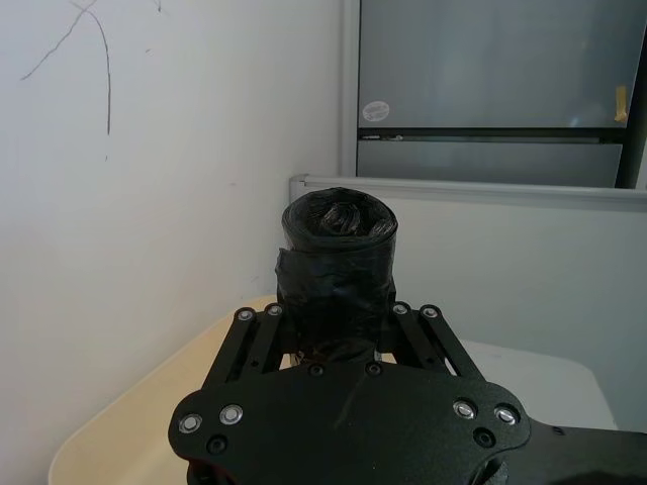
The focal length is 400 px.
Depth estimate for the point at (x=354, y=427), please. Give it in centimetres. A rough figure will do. Depth: 9 centimetres.
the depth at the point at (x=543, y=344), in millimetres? About 701 millimetres.
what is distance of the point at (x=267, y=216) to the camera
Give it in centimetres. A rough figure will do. It's 71 centimetres away.
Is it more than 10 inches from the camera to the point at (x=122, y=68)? yes
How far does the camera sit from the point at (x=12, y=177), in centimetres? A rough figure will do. The depth is 31 centimetres.
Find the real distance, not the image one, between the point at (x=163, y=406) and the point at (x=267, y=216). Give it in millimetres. The distance is about 387 millimetres.
